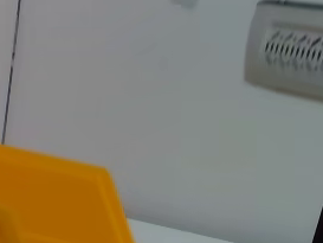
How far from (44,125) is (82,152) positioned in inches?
2.26

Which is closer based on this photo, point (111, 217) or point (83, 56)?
point (111, 217)

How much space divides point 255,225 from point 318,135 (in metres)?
0.127

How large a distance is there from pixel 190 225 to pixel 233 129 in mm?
125

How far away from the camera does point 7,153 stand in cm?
54.1

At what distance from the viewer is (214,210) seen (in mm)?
837

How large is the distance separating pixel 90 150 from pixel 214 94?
0.166 metres

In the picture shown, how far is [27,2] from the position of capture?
2.830 ft

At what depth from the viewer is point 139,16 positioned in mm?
834

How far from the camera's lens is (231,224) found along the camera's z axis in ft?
2.738

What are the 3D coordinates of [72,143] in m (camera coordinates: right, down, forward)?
(-0.107, 0.027, 0.870)

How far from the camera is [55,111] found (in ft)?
2.857

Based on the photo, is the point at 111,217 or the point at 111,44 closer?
the point at 111,217

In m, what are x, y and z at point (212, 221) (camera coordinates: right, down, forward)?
(0.060, 0.117, 0.839)

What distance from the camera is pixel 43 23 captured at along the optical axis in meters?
0.862

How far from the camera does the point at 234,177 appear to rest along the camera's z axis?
32.59 inches
